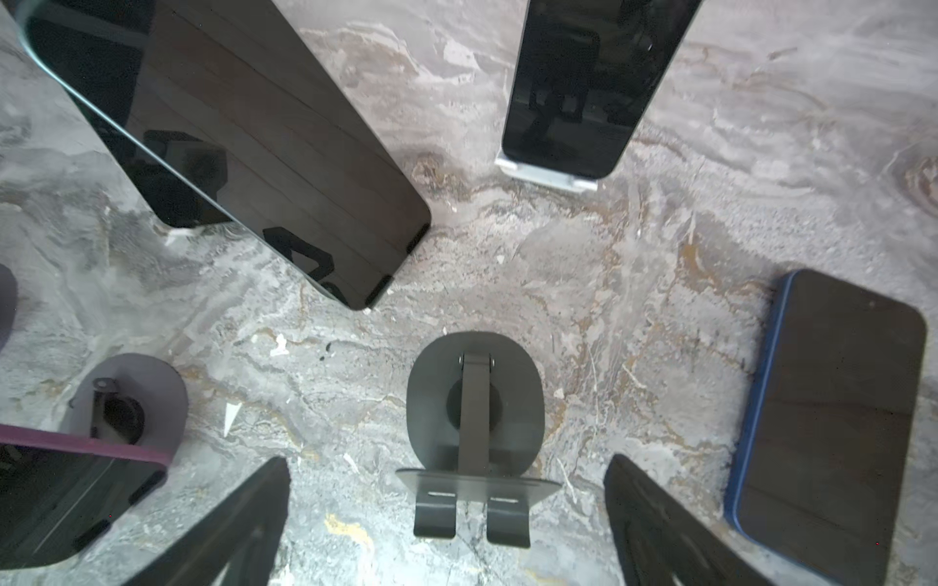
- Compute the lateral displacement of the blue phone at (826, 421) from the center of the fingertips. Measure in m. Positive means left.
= -0.209
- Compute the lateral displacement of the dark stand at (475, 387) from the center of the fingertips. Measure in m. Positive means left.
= -0.018
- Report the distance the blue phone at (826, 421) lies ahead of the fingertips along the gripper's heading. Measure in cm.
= 6.4
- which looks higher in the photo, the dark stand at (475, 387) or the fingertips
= the dark stand at (475, 387)
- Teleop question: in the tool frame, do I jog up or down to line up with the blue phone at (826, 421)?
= down
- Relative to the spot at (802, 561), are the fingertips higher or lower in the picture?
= higher
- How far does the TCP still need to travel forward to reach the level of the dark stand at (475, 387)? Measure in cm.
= 7.8
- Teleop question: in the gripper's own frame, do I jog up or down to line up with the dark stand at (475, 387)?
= down
